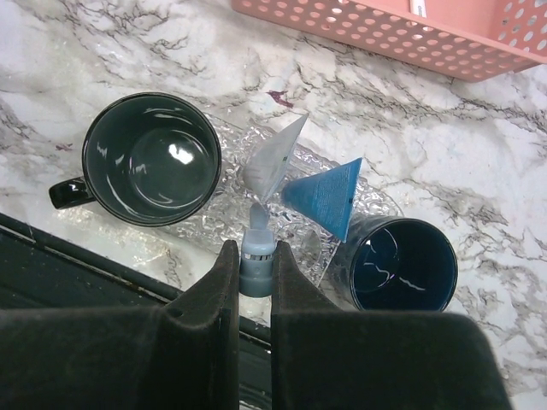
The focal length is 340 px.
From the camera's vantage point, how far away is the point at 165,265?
0.317m

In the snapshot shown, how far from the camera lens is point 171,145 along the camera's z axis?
0.301 m

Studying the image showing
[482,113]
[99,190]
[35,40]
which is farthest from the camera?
[482,113]

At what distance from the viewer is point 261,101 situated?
0.324 metres

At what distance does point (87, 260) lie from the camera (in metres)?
0.307

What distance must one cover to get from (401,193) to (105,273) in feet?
0.993

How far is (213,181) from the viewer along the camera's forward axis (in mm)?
230

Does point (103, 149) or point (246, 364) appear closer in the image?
point (103, 149)

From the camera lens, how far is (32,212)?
0.974 feet

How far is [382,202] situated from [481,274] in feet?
0.477

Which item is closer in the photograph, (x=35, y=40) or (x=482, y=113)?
(x=35, y=40)

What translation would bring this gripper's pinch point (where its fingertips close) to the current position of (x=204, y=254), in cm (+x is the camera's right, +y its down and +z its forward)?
(-6.3, 2.5, 17.3)

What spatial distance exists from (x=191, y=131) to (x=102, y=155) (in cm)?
7.8

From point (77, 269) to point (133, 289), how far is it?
53 millimetres

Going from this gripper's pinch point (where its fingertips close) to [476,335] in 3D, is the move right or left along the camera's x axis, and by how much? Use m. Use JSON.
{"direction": "right", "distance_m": 0.026}

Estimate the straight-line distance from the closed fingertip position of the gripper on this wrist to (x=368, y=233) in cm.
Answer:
12.9

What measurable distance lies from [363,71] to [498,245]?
244 millimetres

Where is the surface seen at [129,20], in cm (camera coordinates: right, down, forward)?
(-13.4, -17.0, 30.2)

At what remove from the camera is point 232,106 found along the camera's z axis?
12.58 inches

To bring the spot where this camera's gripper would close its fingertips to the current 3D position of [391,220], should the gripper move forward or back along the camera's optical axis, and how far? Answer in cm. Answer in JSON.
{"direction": "forward", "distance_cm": 10.5}

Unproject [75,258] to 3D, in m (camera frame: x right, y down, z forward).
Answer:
(-0.185, 0.047, 0.306)

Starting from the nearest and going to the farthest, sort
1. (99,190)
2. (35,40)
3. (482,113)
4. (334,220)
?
(334,220) < (99,190) < (35,40) < (482,113)

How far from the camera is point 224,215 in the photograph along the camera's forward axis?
32.2 centimetres

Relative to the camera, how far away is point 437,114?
35.2cm

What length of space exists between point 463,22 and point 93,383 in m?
0.435

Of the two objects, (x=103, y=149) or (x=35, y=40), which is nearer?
(x=103, y=149)

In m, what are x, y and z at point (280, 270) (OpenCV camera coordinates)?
(0.001, 0.020, 0.108)
